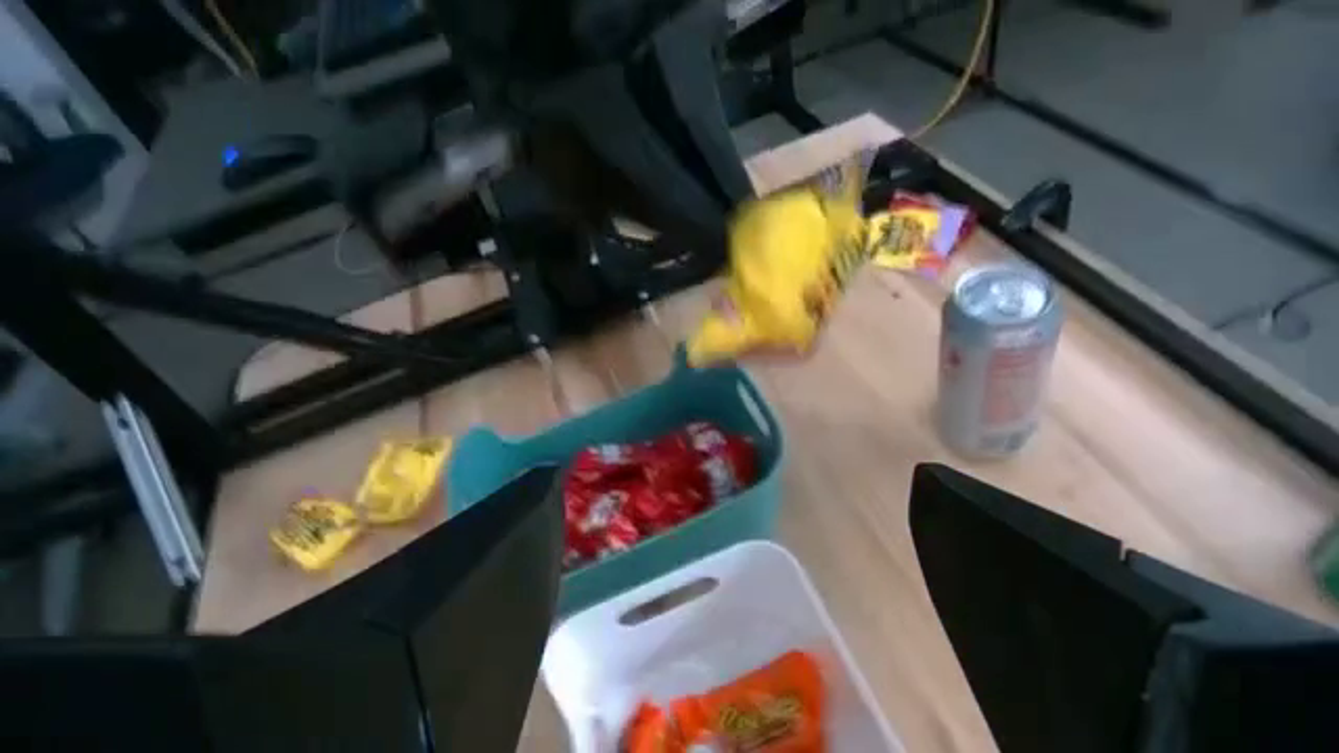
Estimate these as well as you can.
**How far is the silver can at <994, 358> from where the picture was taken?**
0.388 meters

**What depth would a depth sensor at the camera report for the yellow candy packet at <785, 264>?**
0.184 meters

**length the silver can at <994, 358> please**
0.129 meters

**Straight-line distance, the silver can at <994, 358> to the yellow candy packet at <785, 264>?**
0.254 meters

